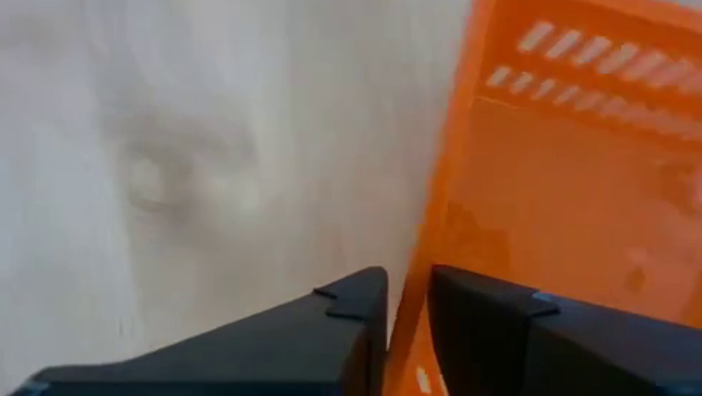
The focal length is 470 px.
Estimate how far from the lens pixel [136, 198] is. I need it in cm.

Roughly 15.2cm.

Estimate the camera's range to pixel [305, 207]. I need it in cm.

Roughly 15.4cm.

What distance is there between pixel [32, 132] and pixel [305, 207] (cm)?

Roughly 9.1cm.

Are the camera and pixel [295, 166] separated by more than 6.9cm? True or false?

True.

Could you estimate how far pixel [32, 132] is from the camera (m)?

Roughly 0.151m.

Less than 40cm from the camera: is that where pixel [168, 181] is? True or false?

True.

